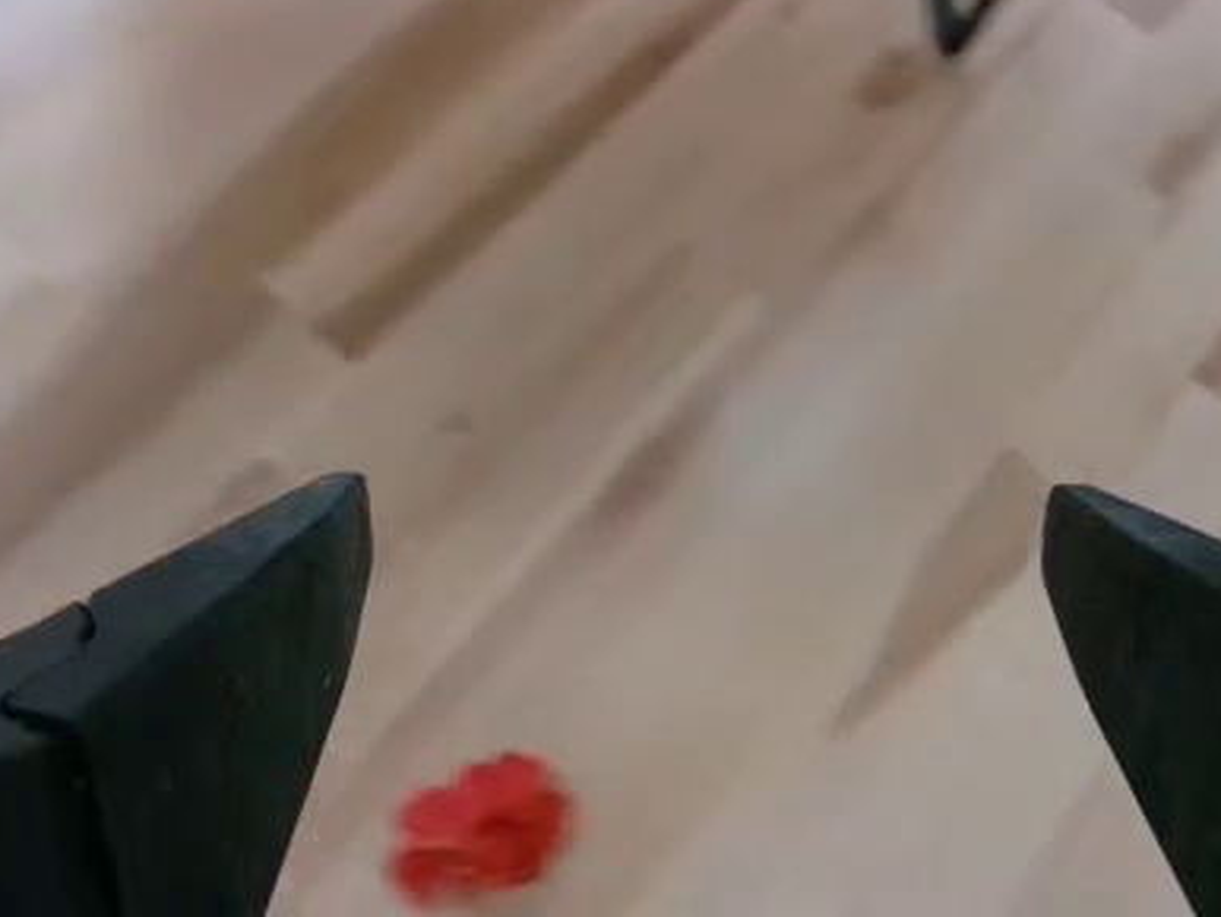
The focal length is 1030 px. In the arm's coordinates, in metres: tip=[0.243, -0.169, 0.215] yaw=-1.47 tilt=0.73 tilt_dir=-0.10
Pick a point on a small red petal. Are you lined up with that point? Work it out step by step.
Small red petal: at (482, 823)
Spot straight below the gripper: (541, 669)
Gap right in the picture ~ -0.016 m
Gap up in the picture ~ -0.044 m
Picture right, in the arm's axes = (cos(yaw), sin(yaw)) = (cos(-1.47), sin(-1.47)) = (0.101, -0.995)
Picture up, in the arm's axes = (-sin(yaw), cos(yaw)) = (0.995, 0.101)
Move = gap right * picture right + gap up * picture up = -0.016 * (0.101, -0.995) + (-0.044) * (0.995, 0.101) = (-0.045, 0.011) m
Goal = tip + move = (0.243, -0.169) + (-0.045, 0.011) = (0.198, -0.158) m
Length of the move = sqrt((-0.045)**2 + 0.011**2) = 0.046 m
Lined up (within 0.02 m)? 0.046 >= 0.02, so no
